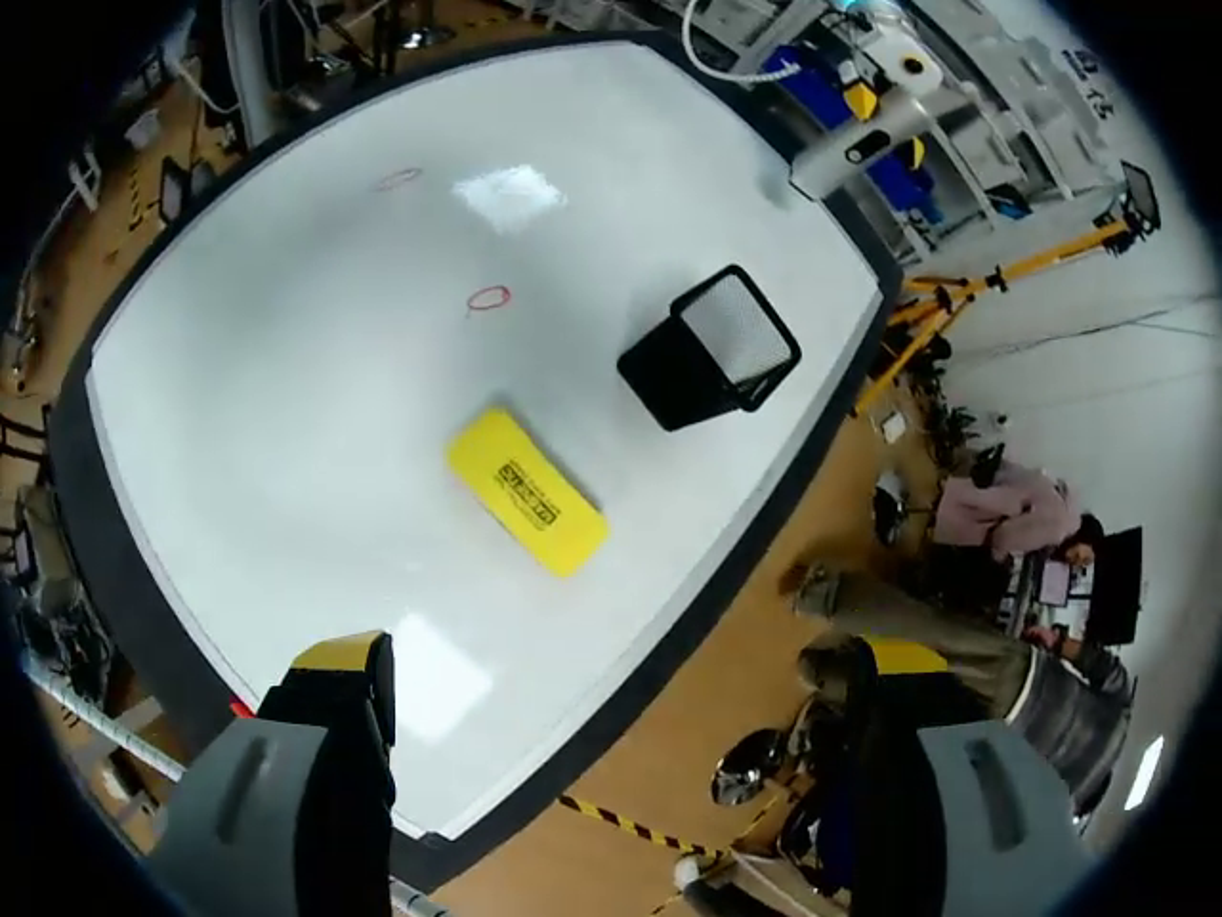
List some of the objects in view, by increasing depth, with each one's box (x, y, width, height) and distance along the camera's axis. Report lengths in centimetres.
1. yellow whiteboard eraser: [447, 407, 160, 170], 24.1 cm
2. black mesh pen holder: [617, 266, 183, 166], 28.9 cm

